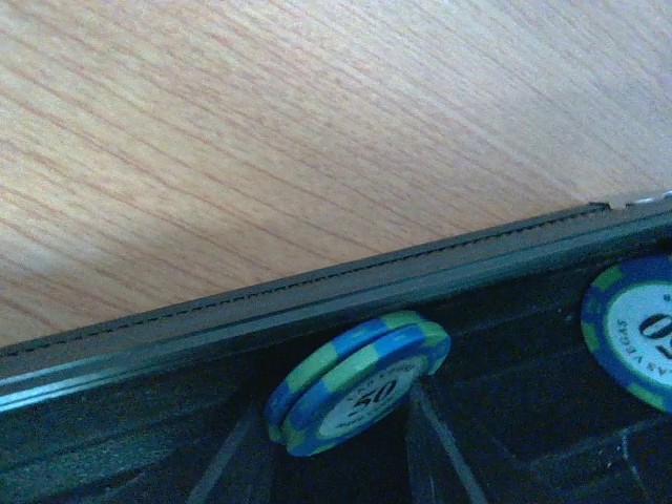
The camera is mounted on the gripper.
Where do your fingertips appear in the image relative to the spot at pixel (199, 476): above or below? In the image, the fingertips are above the spot at pixel (199, 476).
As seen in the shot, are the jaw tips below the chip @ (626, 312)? Yes.
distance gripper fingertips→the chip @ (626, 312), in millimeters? It's 74 millimeters.
